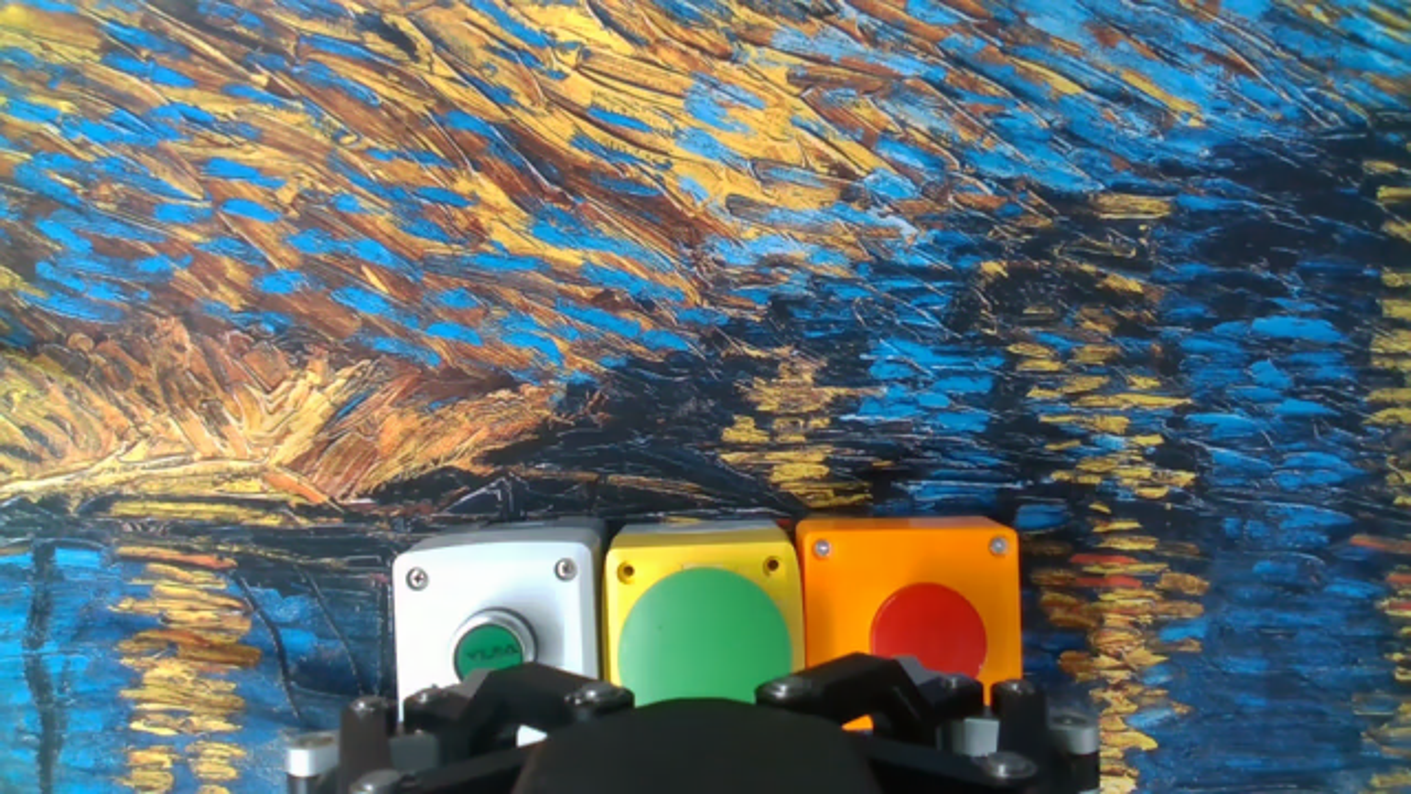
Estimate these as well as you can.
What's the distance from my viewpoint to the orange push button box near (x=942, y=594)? about 34 centimeters
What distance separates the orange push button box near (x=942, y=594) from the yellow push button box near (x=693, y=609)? about 9 centimeters
